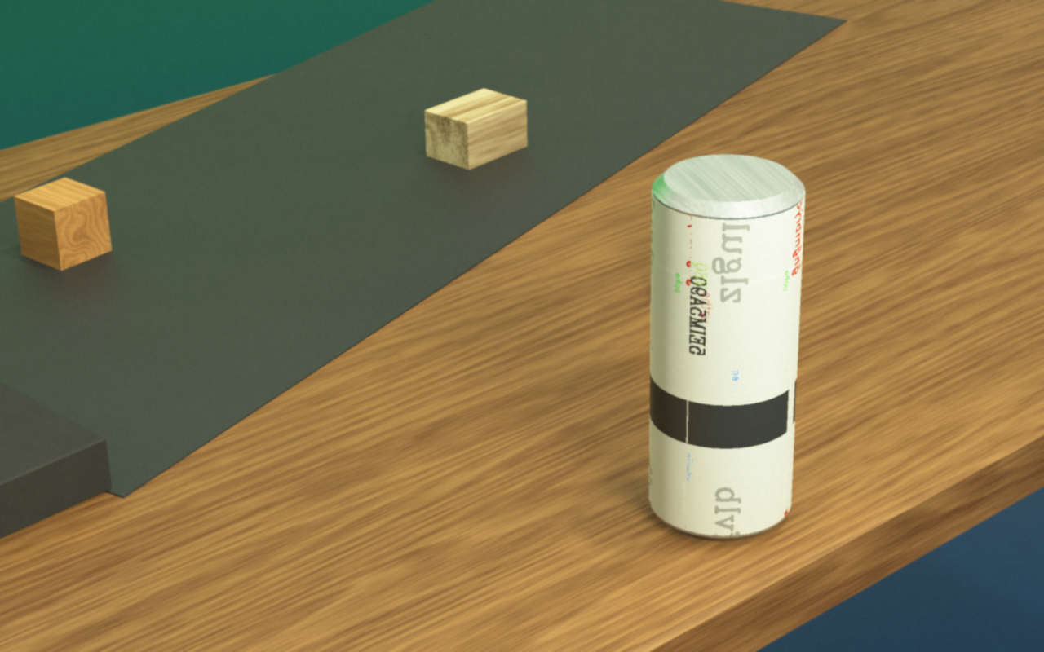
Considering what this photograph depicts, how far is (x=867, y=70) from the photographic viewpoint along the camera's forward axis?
1230mm

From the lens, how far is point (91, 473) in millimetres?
786

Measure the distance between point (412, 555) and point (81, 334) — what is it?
0.244 meters

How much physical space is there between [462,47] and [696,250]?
0.604 metres

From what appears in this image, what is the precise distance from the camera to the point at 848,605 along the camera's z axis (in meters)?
2.188

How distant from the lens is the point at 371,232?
101.9cm

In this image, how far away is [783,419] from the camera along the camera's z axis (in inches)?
29.09

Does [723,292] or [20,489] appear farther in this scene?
[20,489]

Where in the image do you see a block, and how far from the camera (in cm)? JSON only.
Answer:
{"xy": [475, 128], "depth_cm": 108.8}

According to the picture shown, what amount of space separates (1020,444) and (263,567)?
30.3cm

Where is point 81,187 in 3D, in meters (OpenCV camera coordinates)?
(-0.213, -0.067, 0.997)

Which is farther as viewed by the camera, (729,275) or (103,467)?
(103,467)

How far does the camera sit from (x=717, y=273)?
70.4 cm

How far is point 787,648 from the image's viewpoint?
2.118 m

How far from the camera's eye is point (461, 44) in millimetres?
1286

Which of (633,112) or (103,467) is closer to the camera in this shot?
(103,467)

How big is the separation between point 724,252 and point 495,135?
41.6 cm

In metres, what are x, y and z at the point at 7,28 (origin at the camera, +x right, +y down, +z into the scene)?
(-1.018, -0.590, 4.086)
